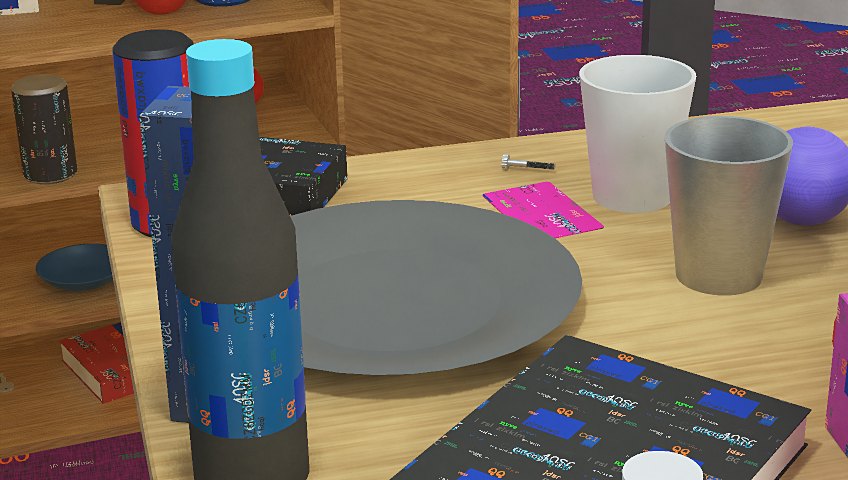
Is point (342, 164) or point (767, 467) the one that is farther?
point (342, 164)

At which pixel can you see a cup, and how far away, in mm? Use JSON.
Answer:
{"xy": [632, 127], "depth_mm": 1073}

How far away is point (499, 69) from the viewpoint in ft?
5.958

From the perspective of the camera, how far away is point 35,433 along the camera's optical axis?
2.093 metres

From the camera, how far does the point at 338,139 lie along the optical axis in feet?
6.714

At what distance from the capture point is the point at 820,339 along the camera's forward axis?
0.946 metres

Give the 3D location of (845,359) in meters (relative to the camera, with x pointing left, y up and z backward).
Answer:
(-0.217, -0.062, -0.824)

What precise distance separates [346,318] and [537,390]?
0.528 ft

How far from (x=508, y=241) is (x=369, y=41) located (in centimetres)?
94.7

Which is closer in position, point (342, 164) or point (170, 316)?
point (170, 316)

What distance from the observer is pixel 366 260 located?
41.04 inches

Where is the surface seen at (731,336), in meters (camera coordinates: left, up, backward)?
(-0.183, -0.057, -0.951)

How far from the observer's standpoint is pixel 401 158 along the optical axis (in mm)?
1205

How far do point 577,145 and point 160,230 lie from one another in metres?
0.476

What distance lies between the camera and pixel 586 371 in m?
0.874

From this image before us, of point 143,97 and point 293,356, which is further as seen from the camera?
point 143,97

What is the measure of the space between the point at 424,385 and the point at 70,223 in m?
1.437

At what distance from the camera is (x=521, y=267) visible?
39.98 inches
